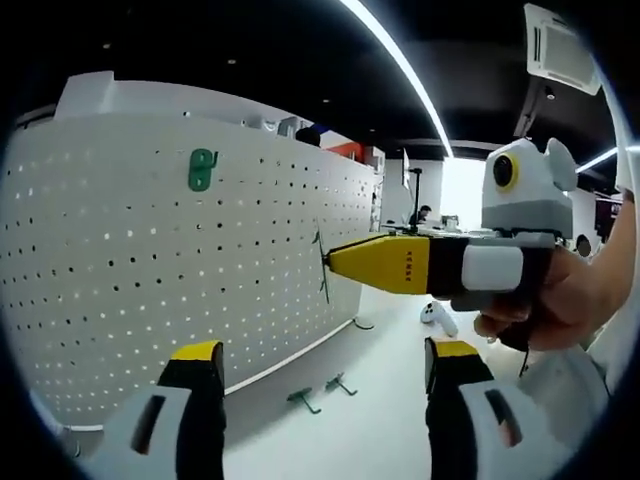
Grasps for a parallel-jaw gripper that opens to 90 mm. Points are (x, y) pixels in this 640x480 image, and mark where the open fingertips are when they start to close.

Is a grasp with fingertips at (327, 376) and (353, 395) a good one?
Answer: Yes

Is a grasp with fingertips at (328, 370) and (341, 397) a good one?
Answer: Yes

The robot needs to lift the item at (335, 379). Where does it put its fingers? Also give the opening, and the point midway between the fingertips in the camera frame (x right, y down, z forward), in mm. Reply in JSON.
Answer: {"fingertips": [[329, 370], [341, 398]], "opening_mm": 67, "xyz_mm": [21, 232, 296]}

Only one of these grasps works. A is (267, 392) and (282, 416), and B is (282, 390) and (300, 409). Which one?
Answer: B

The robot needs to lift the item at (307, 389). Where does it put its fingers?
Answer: [[281, 390], [320, 401]]

